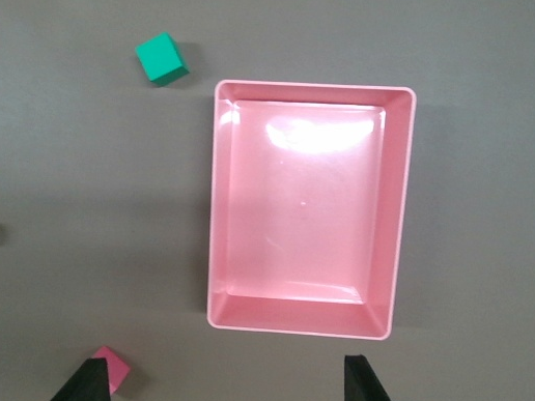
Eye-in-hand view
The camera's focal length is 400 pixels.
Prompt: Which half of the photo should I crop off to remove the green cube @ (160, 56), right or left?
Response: left

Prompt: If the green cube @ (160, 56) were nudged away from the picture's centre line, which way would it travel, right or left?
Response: left

